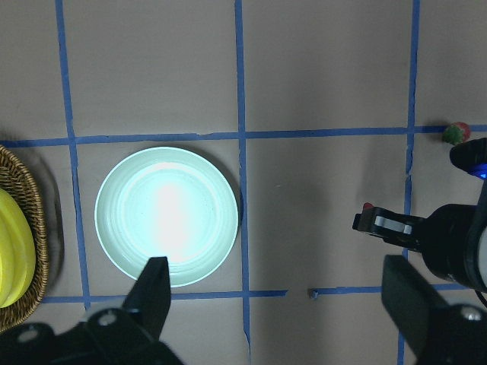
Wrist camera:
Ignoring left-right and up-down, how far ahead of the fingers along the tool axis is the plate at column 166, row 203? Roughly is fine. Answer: 13 inches in the pointing direction.
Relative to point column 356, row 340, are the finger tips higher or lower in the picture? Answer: In the picture, the finger tips appear higher than point column 356, row 340.
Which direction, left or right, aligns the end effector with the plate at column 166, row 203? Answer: The answer is left.
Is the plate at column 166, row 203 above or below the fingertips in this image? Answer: In the image, the plate at column 166, row 203 is above the fingertips.
